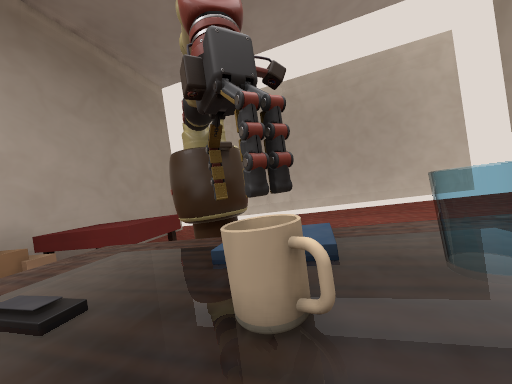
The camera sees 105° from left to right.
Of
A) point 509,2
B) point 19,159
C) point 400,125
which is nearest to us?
point 19,159

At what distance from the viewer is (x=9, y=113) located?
7.039ft

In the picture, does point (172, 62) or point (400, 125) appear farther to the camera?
point (400, 125)

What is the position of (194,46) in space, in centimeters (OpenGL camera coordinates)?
(-7.0, 16.5, -22.4)

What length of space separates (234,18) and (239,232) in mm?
247

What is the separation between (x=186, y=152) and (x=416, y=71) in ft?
18.262

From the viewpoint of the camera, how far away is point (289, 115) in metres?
5.042

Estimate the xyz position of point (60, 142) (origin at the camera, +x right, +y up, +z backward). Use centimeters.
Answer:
(-252.4, 63.9, -254.7)

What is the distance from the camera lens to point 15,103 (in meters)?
2.201

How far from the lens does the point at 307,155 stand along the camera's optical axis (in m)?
4.959

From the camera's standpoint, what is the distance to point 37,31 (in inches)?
97.65

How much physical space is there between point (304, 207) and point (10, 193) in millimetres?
4850

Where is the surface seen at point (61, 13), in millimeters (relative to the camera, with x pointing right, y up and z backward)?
(-2548, 2339, -2585)

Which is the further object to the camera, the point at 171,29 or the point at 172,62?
the point at 172,62

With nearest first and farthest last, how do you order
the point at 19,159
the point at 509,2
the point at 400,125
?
the point at 19,159 < the point at 509,2 < the point at 400,125

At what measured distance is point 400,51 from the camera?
4294 mm

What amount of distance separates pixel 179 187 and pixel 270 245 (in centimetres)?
81.7

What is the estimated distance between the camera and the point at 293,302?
177 mm

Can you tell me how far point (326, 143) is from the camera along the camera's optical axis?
189.64 inches

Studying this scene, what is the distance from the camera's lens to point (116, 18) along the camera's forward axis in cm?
276.1

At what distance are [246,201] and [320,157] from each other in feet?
14.028

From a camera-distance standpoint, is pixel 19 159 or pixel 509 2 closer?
pixel 19 159

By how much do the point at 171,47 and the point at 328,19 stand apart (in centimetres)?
271.2
